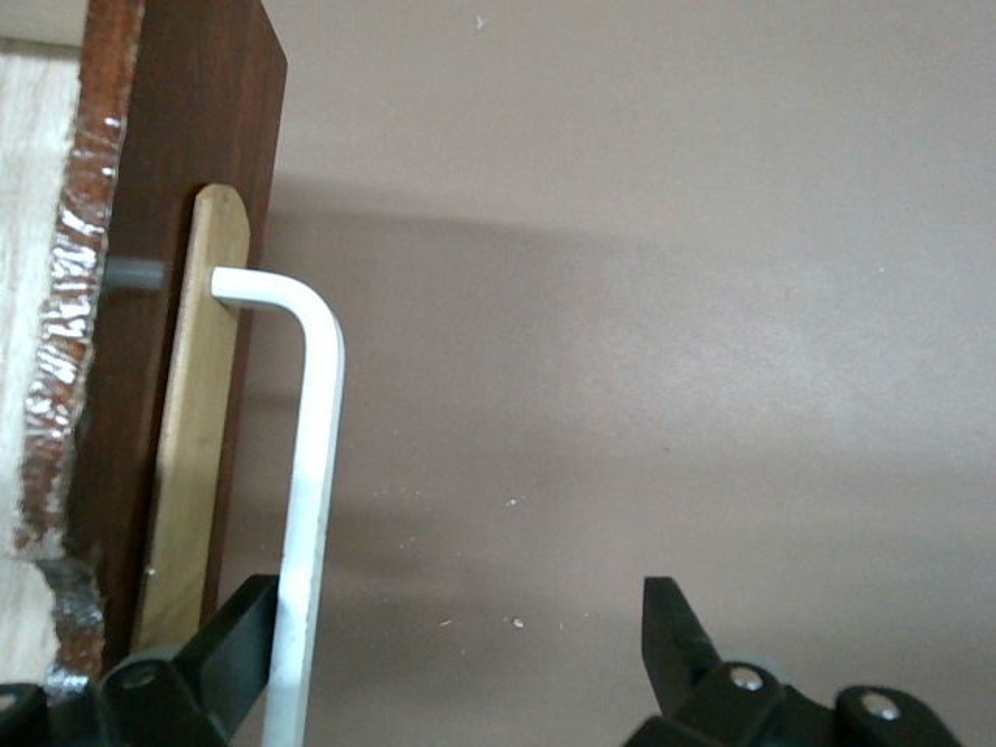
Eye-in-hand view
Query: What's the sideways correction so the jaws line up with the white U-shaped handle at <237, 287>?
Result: left: 5.2 cm
